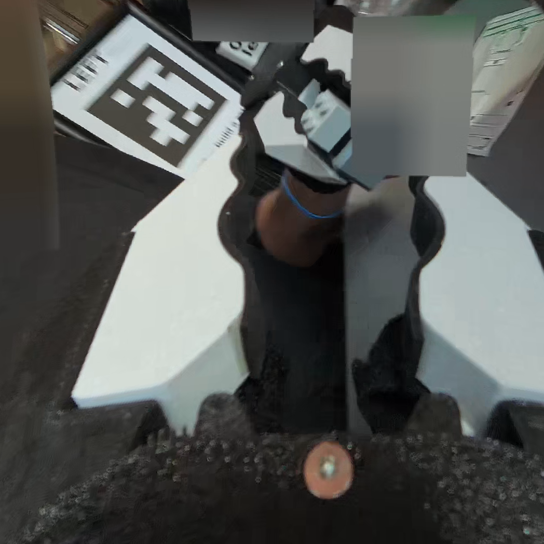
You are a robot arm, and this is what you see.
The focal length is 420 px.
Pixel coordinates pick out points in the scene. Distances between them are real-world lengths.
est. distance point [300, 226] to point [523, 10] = 287mm.
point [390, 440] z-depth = 58mm.
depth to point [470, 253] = 82mm.
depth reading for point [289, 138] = 182mm.
